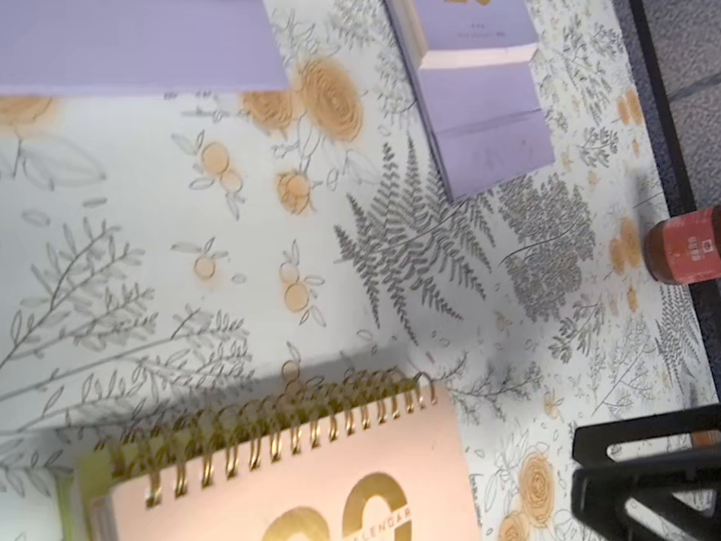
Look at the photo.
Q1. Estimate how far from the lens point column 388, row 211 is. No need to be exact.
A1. That's 0.29 meters.

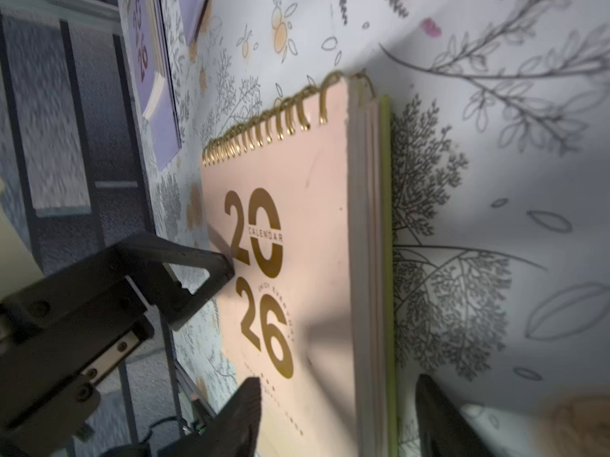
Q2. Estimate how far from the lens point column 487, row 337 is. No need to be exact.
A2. That's 0.07 meters.

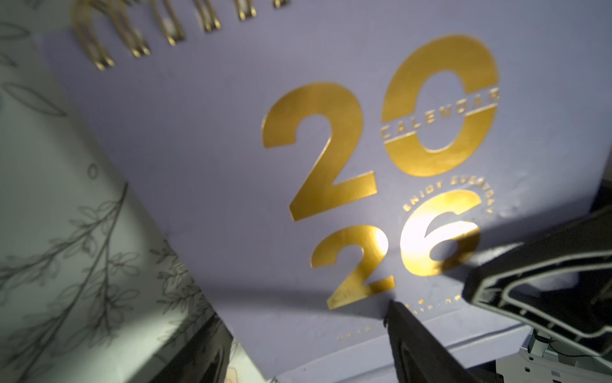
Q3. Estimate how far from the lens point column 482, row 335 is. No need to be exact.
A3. That's 0.12 meters.

